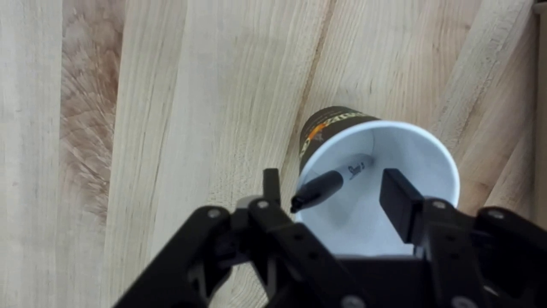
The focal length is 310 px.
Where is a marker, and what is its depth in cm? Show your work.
Pixel: (319, 188)
Edges: (324, 173), (335, 191)
Span in the image = sqrt((335 - 324)^2 + (191 - 173)^2) = 21 px
Real span ≈ 1.2 cm
Depth = focal length * real span / span in the image = 310 * 1.2 / 21 = 17.7 cm
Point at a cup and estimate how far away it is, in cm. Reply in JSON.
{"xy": [342, 225], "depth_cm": 22.0}
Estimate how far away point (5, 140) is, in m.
0.254
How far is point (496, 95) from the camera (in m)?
0.267
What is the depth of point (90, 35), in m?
0.230
